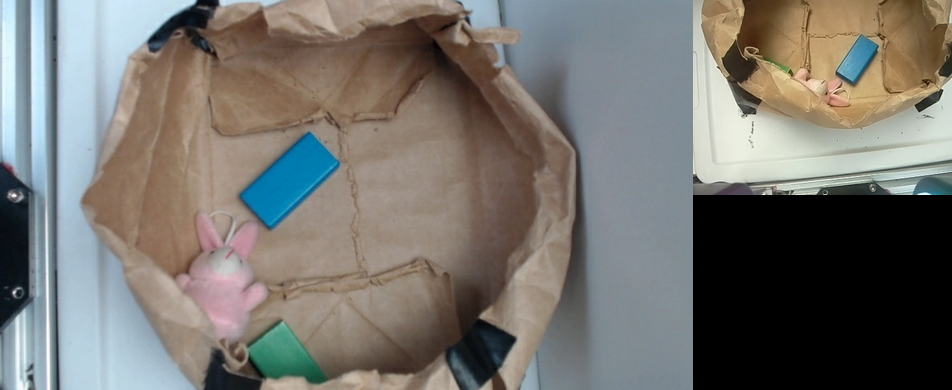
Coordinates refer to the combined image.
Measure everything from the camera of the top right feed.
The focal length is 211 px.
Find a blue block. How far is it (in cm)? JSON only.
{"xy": [857, 59], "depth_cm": 27.5}
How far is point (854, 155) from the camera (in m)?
0.276
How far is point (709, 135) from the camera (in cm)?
28.0
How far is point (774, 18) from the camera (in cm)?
29.0
